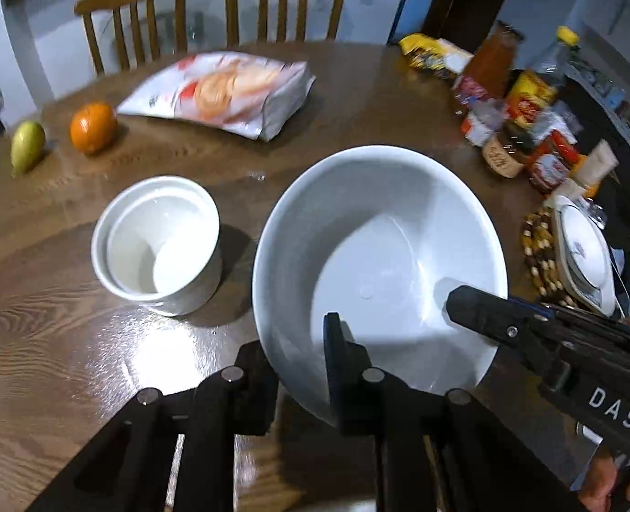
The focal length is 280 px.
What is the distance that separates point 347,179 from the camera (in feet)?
0.403

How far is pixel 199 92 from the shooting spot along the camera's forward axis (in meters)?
0.232

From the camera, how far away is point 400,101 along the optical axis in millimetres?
351

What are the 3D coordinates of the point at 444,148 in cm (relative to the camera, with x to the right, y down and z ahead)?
(16.9, -13.9, 31.7)

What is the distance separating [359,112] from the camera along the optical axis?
31.9 cm

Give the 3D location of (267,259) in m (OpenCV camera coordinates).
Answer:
(-0.018, 0.001, 0.104)

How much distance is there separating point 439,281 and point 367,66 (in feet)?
1.364

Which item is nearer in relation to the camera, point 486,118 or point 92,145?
point 92,145

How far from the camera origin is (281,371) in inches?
3.80

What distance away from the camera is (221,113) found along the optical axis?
230 millimetres

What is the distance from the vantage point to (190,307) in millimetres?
173

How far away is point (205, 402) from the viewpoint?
0.207 ft

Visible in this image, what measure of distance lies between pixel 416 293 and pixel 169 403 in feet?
0.414

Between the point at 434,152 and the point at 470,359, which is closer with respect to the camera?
the point at 470,359

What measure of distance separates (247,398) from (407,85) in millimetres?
480

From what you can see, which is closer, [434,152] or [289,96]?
[289,96]

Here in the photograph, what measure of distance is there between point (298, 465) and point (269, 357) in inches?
4.71

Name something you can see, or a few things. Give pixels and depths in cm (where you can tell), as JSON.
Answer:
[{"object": "wooden table", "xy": [56, 340]}, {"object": "pear", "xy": [27, 146]}, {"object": "large white bowl", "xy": [380, 245], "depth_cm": 14.6}, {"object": "snack bag", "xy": [225, 94], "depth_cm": 22.3}, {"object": "beaded mat", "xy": [536, 249], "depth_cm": 25.1}]
